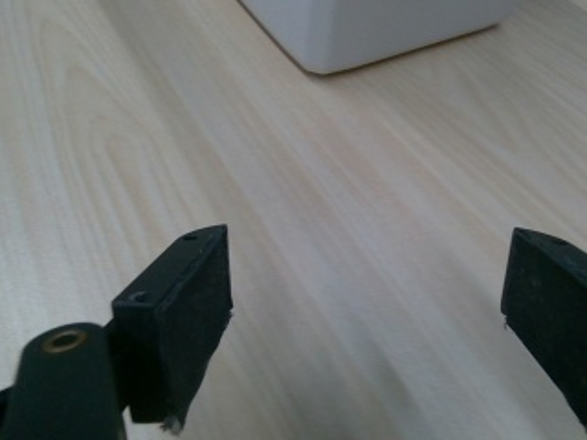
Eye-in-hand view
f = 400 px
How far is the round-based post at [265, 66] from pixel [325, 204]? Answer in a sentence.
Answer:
I don't see a round-based post.
Point to the box.
Answer:
[378, 32]
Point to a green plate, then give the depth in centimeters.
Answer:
I can't find the green plate in this picture.
